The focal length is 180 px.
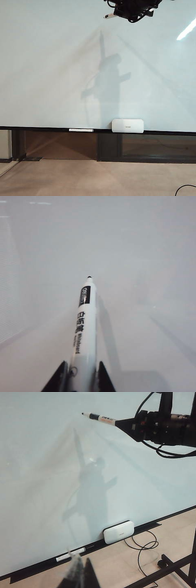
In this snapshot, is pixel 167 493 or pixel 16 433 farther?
pixel 167 493

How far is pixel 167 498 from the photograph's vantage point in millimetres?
790

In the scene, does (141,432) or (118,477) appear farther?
(118,477)

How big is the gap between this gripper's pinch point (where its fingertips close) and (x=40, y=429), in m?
0.477

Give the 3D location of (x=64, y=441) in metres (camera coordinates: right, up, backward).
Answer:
(-0.098, 0.140, -0.538)

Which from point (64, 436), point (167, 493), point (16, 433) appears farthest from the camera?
point (167, 493)

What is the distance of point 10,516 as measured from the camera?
554mm

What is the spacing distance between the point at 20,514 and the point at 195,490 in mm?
736

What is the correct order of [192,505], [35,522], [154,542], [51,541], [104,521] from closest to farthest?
[35,522], [51,541], [104,521], [192,505], [154,542]

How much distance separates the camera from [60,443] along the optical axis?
0.537 metres

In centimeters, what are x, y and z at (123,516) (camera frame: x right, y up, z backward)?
(10.1, -10.4, -72.9)

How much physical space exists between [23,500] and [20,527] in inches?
3.57

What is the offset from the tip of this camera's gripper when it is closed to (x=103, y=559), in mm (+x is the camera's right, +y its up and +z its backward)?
(54, -538, -1449)

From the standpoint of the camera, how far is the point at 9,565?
1.994 feet

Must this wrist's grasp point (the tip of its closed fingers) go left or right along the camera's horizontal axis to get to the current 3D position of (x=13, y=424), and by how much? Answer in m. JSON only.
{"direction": "left", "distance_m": 0.204}

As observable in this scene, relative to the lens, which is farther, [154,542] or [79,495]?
[154,542]

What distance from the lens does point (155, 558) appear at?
1488 mm

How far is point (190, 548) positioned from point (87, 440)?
1.409 metres

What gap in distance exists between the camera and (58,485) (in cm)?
57.8

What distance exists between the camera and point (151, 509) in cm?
77.8

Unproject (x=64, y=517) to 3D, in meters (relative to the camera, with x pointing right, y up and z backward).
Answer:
(-0.115, -0.093, -0.625)

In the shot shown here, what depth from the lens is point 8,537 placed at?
573mm

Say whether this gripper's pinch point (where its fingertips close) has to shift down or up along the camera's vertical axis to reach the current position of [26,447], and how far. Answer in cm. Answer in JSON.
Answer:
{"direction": "up", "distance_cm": 15.2}

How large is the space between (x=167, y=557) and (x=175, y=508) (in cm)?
68.6

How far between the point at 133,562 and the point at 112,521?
91.1 cm

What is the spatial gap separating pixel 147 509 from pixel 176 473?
19.2 centimetres

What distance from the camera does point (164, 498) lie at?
0.786 meters
